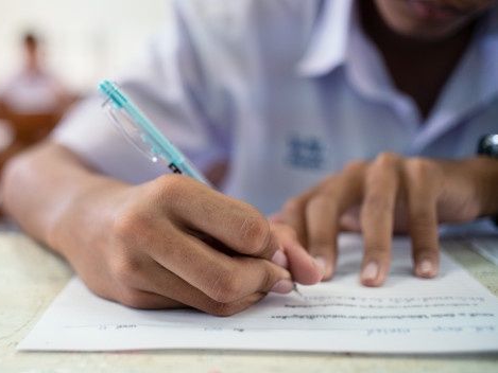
1. How long is the teal pen @ 148,136? (Unit: cm) Format: JSON
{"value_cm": 13.0}
2. What's the z-distance of the teal pen @ 148,136 from the camera? (Unit: cm) Format: JSON
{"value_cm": 40.1}
3. I want to know how far the pen clip is from the camera. (Unit: cm) Format: JSON
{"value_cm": 40.4}
4. How wide is the teal pen @ 148,136, so I know how far to open the claw? (Unit: cm) Format: JSON
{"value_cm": 1.2}
